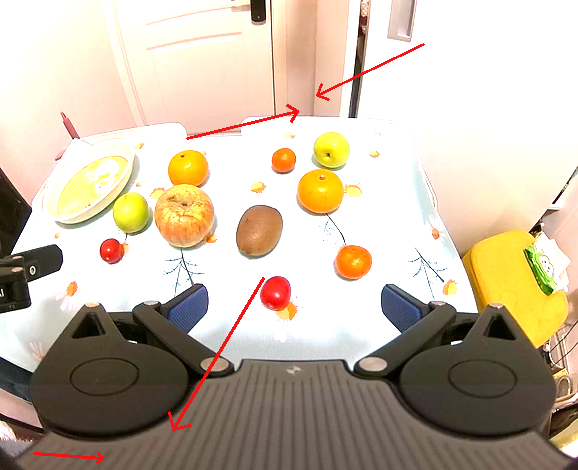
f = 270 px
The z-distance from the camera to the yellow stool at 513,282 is 613 millimetres.
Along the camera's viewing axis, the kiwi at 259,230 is 288 millimetres out.
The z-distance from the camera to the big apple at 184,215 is 271 millimetres.
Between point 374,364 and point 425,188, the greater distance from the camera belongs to point 425,188.
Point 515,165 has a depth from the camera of 555 millimetres.
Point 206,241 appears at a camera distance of 318 millimetres.
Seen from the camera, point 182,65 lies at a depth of 1094 millimetres.
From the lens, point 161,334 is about 68 millimetres away.
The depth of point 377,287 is 279 millimetres.
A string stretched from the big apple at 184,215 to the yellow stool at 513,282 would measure 892 millimetres.
